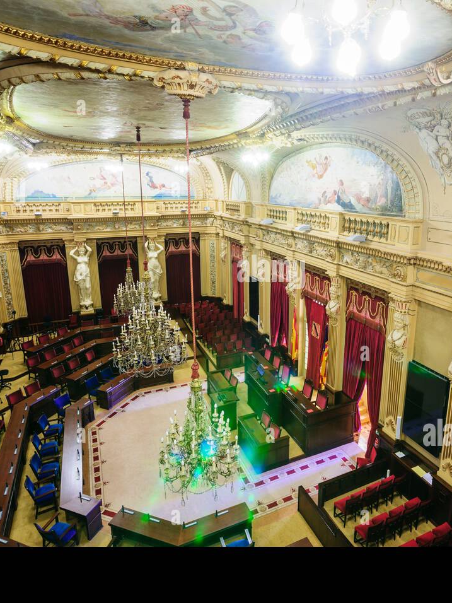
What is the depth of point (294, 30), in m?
2.12
